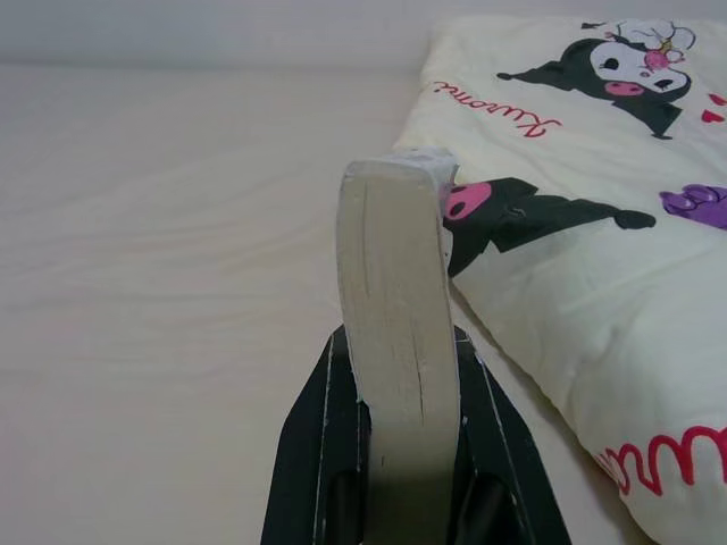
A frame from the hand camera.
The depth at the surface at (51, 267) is 42.5 cm.
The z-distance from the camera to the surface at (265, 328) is 35.6 cm.
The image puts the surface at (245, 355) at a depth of 33.6 cm.
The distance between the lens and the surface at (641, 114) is 48.2 cm.
